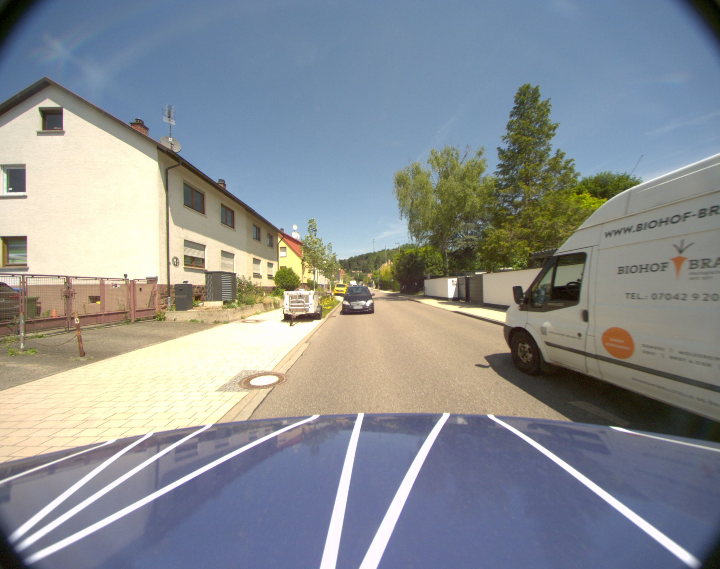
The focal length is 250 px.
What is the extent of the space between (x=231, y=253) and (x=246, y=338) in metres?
10.4

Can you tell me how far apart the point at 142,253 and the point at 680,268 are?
47.5 feet

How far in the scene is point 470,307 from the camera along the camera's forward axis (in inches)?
587

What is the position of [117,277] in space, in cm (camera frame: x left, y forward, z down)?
(1004, 1042, -40)

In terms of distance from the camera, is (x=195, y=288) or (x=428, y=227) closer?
(x=195, y=288)

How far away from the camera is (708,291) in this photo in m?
1.98

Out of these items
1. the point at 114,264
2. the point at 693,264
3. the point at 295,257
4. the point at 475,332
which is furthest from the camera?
the point at 295,257

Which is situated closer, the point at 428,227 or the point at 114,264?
the point at 114,264

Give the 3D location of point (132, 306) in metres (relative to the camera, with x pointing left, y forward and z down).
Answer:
(8.48, 9.37, 0.71)

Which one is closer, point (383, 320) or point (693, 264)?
point (693, 264)

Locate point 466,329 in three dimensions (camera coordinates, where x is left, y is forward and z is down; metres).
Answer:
(-3.70, 8.87, 1.49)

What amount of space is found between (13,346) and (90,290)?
5311 mm

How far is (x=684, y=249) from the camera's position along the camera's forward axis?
7.04 ft

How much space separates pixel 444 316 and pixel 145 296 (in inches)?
516

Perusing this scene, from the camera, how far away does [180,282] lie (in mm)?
11761

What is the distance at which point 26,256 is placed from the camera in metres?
10.6

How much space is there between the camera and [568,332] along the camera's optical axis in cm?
326

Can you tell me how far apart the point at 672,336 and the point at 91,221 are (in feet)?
53.6

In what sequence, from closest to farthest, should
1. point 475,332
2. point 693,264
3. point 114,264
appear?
point 693,264
point 475,332
point 114,264

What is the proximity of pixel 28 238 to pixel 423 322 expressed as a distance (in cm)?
1662

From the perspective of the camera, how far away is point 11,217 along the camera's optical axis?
34.1 ft

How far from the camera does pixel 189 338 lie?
8.26 meters

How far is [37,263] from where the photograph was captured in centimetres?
1039
